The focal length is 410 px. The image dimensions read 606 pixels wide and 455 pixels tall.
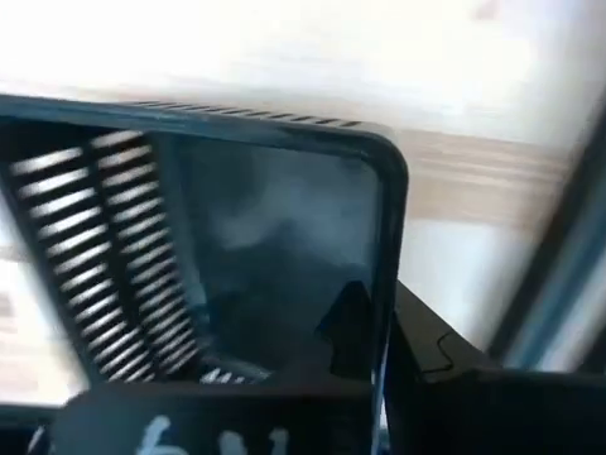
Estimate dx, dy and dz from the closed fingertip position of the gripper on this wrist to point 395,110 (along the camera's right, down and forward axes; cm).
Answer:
(2.1, -6.5, 5.0)

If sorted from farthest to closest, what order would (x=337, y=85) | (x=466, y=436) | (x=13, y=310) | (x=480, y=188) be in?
(x=13, y=310) > (x=480, y=188) > (x=337, y=85) > (x=466, y=436)

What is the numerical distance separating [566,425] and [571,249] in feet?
0.573

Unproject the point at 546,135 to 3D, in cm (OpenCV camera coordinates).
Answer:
(10.0, -3.8, 16.2)

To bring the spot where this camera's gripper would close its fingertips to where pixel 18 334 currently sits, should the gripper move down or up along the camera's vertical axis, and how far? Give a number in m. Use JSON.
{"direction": "down", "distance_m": 0.037}

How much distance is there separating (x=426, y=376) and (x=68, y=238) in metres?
0.126

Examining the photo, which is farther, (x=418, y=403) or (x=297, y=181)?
(x=297, y=181)

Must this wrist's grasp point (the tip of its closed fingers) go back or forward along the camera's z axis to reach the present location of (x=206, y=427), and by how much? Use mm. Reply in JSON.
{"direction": "back", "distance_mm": 74}

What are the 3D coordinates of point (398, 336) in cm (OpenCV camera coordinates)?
(1.8, 2.0, 7.5)

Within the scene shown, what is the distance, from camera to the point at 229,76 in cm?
15.0

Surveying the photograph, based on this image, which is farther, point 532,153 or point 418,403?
point 532,153

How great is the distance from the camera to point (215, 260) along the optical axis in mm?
190

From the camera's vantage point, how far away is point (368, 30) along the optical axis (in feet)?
0.468

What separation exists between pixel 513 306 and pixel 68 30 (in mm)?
221

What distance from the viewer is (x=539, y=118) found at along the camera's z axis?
15.9 cm

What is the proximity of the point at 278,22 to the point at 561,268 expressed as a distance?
0.531 feet

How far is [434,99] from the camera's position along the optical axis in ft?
0.512

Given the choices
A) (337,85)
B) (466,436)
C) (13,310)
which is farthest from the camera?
(13,310)

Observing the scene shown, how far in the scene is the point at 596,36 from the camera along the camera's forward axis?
141mm

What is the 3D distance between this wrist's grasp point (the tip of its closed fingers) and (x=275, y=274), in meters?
0.084

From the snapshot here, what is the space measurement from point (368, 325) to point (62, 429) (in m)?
0.060

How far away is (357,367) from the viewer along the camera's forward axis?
6.5 cm

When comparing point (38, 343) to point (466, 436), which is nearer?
point (466, 436)

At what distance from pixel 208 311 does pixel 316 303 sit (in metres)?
0.055

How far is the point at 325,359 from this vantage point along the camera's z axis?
0.211ft

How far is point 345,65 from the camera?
0.149 m

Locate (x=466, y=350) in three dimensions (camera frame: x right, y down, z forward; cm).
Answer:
(2.7, 2.0, 6.6)
